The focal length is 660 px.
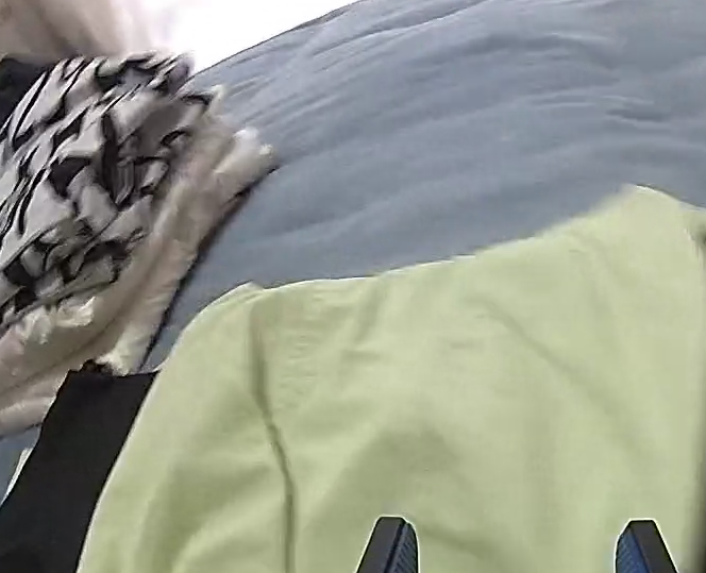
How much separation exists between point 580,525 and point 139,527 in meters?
0.184

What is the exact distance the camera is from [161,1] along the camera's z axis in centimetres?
147.7

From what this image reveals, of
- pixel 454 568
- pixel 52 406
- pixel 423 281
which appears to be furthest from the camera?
pixel 52 406

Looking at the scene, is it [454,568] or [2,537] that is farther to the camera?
[2,537]

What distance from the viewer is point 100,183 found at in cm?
47.6

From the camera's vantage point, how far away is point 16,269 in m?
0.443

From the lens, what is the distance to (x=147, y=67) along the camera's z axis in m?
0.584

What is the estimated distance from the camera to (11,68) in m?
1.357

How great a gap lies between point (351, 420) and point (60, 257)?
29.4 centimetres

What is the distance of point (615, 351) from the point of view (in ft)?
0.718

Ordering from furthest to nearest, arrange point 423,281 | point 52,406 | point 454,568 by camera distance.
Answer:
point 52,406
point 423,281
point 454,568

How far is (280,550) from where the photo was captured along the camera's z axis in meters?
0.223

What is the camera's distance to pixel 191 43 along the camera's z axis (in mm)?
1529

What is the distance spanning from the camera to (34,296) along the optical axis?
1.469 ft

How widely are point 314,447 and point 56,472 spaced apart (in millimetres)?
201

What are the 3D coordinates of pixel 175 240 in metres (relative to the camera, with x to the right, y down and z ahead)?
(-0.151, -0.040, 0.539)

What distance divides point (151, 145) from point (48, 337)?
0.582 feet

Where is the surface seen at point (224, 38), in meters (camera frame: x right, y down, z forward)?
(-0.334, -0.603, 1.504)

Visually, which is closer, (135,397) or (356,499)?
(356,499)

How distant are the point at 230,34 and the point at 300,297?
1.342m

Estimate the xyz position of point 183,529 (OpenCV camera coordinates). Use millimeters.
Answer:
(-74, 97, 254)

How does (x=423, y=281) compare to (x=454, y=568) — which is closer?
(x=454, y=568)

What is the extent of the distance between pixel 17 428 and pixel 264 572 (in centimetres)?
37.5
